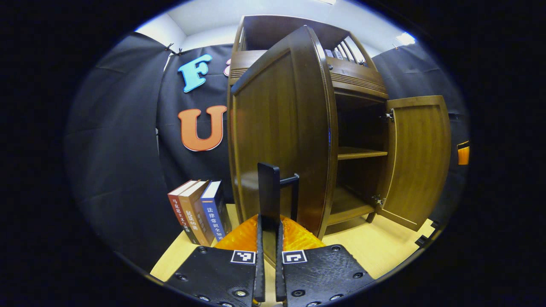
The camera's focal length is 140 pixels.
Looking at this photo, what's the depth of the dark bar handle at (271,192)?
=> Approximately 4.5 in.
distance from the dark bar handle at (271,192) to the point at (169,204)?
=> About 34.6 in.
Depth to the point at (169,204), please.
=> I'd estimate 24.9 in.
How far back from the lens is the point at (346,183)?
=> Estimated at 25.7 in.
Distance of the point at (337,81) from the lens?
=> It's about 11.7 in away.
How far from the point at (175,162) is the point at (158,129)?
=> Just about 10.6 in.
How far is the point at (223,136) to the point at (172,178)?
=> It comes to 18.3 in.
